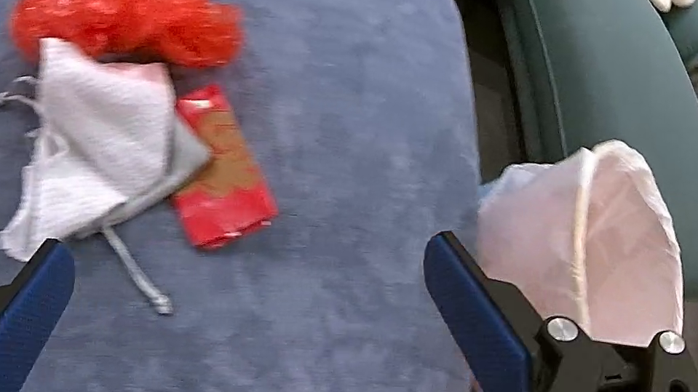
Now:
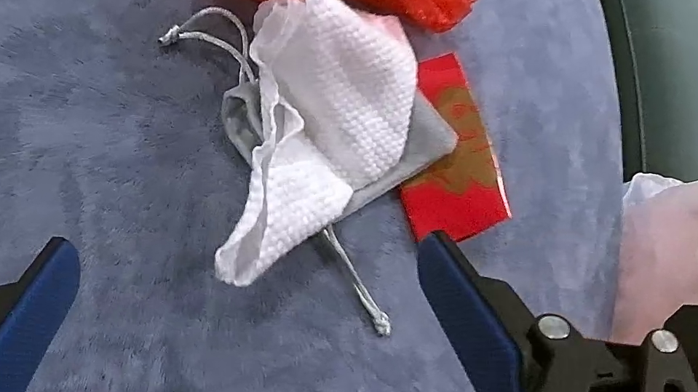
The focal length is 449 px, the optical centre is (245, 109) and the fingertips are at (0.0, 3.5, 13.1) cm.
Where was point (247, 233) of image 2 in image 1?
[19, 223]
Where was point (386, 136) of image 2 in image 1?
[144, 155]
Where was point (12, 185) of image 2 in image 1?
out of view
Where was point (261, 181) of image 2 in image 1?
[31, 188]
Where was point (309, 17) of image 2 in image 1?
[49, 76]
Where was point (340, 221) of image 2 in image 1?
[121, 223]
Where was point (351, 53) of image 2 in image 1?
[90, 97]
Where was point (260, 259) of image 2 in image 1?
[31, 241]
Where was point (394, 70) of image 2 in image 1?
[138, 105]
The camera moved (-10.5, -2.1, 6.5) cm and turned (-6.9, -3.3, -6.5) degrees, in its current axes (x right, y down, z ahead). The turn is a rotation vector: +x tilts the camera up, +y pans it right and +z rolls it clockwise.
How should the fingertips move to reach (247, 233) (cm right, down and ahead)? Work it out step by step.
Match in image 1: (19, 223)
Lens distortion: too large to triangulate
Depth by eye ≈ 14.4 cm
Right of the camera = (x - centre x) · depth / focal length = (247 - 245) · 14.4 / 449 = 0.1 cm
Down from the camera = (y - centre y) · depth / focal length = (233 - 109) · 14.4 / 449 = 4.0 cm
Offset = (right, down, depth) - fingertips = (0.1, 4.0, 14.4) - (0.0, 3.5, 13.1) = (0.1, 0.5, 1.3) cm
Is that point where the fingertips would close? maybe
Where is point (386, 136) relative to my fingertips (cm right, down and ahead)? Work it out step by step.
Match in image 1: (144, 155)
Lens distortion: small
Corrected for the turn = (144, 155) rotated by (6.9, 3.3, 6.5) degrees = (170, 91)
Shift in x = 170 - 386 = -216 px
Pixels from centre = 170 - 245 = -75 px
Depth = (focal length · move right - pixels from centre · move ahead) / shift = (449 · (-10.5) - (-75) · 6.5) / (-216) = (-4714.5 - (-487.5)) / (-216) = -4227 / (-216) = 19.6 cm
Right of the camera ≈ 6.3 cm
Down from the camera ≈ 1.2 cm
Offset = (right, down, depth) - fingertips = (6.3, 1.2, 19.6) - (0.0, 3.5, 13.1) = (6.3, -2.3, 6.5) cm
Is that point where the fingertips would close? no
